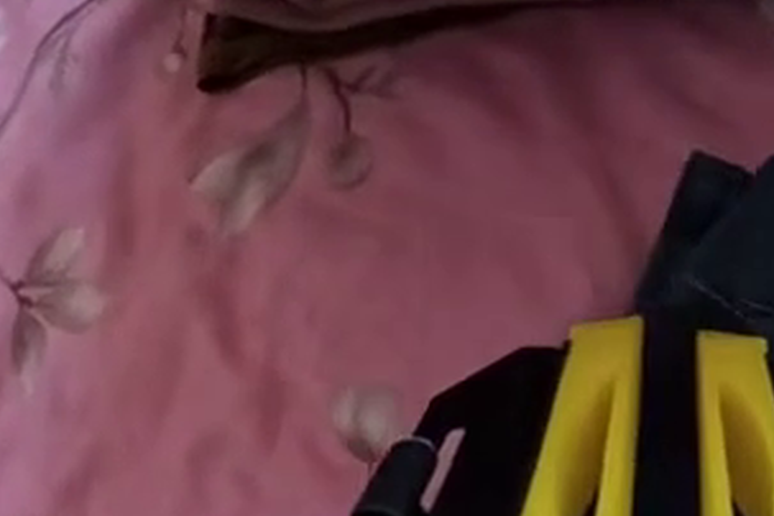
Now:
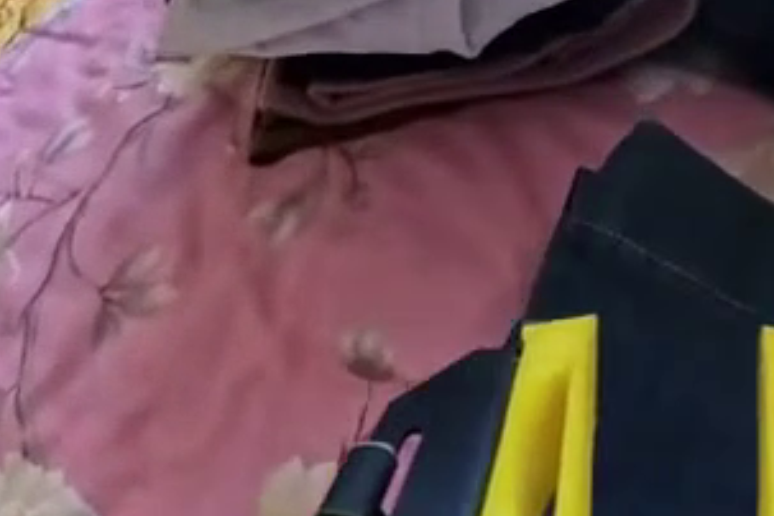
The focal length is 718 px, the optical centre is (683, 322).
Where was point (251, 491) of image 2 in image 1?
out of view
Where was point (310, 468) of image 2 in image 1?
out of view
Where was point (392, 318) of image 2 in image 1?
[402, 370]
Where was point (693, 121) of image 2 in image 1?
out of view
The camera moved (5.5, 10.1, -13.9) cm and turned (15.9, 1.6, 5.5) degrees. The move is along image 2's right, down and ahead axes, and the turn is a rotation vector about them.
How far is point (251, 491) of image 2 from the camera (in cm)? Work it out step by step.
Match in image 1: out of view, so can't triangulate
Estimated depth ~ 32.3 cm
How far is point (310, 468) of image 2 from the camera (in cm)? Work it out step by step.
Match in image 1: out of view, so can't triangulate
Estimated depth ~ 32.7 cm
